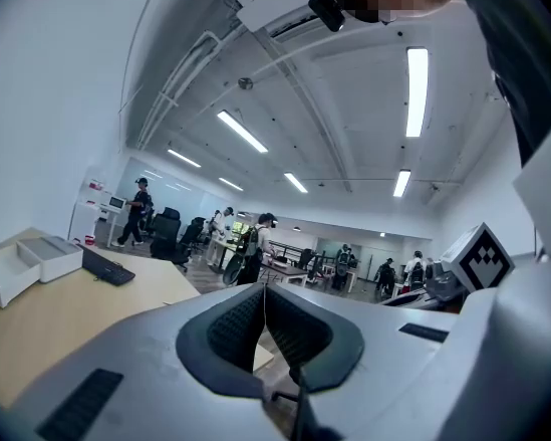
Using depth, how far is point (380,191) from point (387,216) in m? Tell me briefly.
About 0.8 m, straight-line.

Estimate the distance from the camera to point (328,278). Measure in m. Answer in a sentence.
That's 5.3 m.

Is point (205,117) more distant from the camera than 1.4 m? (Y/N)
Y

